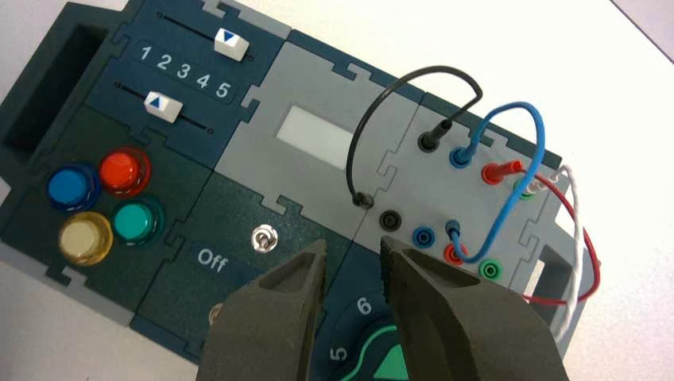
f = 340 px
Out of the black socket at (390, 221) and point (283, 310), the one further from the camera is the black socket at (390, 221).
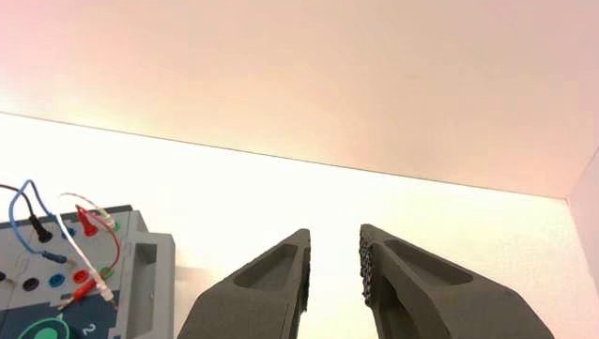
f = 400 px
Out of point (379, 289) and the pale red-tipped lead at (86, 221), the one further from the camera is the pale red-tipped lead at (86, 221).
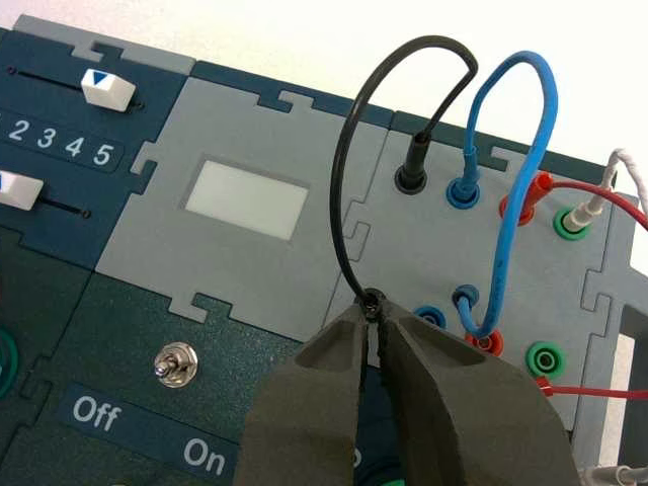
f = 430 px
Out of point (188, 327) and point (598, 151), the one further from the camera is point (598, 151).
